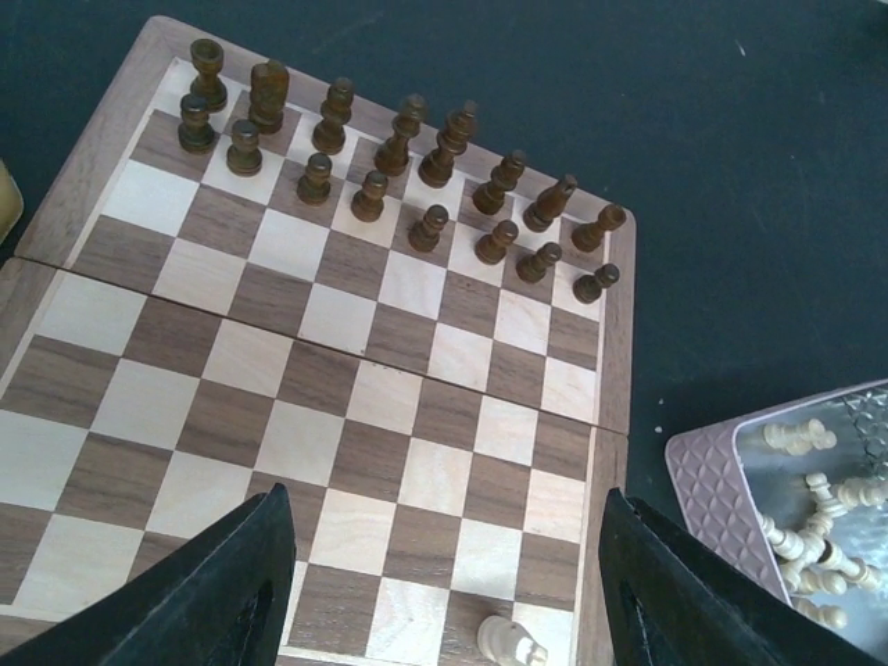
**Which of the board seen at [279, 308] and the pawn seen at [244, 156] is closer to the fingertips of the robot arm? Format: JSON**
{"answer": "board"}

